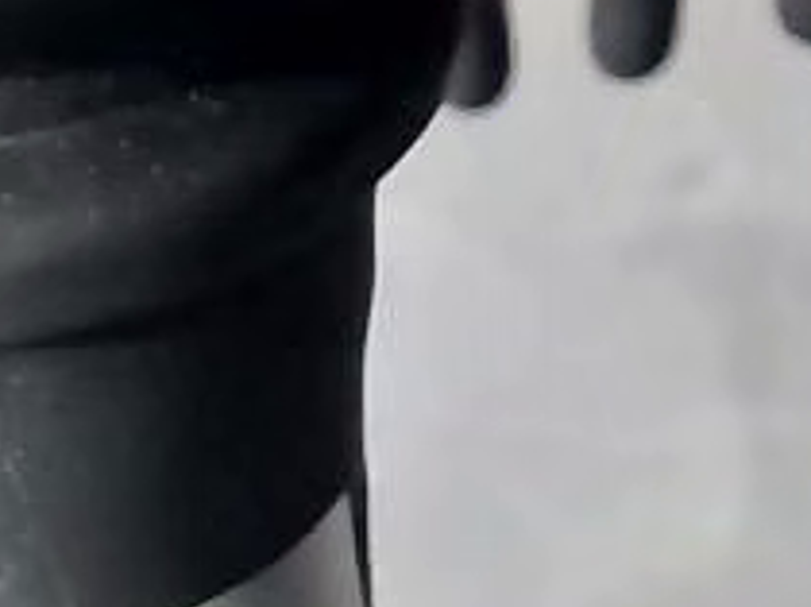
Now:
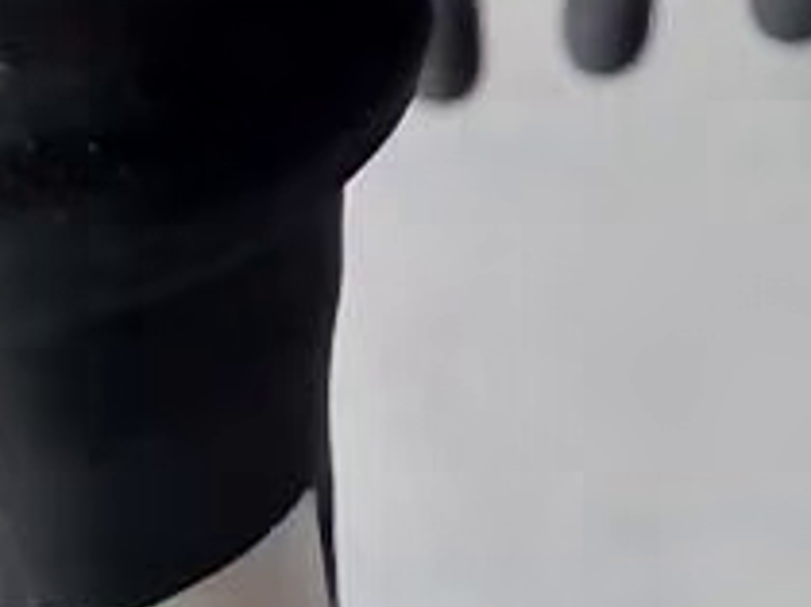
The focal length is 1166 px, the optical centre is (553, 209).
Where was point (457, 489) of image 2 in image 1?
out of view
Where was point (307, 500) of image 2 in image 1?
on the gripper
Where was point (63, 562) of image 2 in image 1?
on the gripper
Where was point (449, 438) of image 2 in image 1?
out of view
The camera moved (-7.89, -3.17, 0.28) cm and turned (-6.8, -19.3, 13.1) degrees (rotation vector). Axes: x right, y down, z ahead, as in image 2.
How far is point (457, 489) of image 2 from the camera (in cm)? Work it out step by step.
In image 1: out of view, so can't triangulate
Depth by eye ≈ 30.9 cm
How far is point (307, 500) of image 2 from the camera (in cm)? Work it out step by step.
In image 1: it moves with the camera, so can't triangulate
Depth by eye ≈ 8.1 cm
